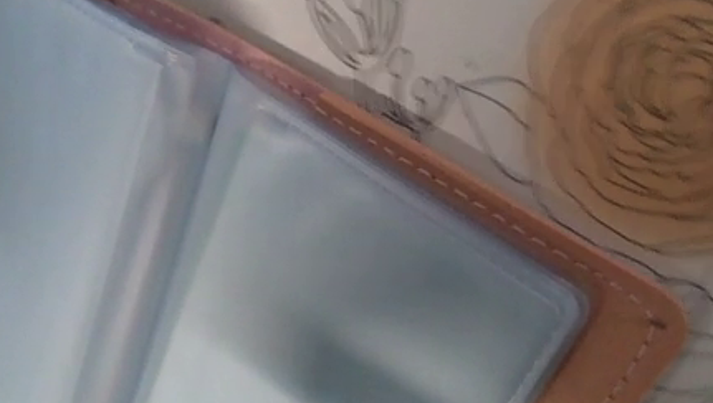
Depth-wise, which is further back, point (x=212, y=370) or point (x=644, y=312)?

Looks like point (x=212, y=370).

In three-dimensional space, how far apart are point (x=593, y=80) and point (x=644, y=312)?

It comes to 2.9 cm.

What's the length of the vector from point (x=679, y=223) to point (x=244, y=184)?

They're about 6.0 cm apart.

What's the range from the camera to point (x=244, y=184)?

The camera is 10.8 cm from point (x=244, y=184).

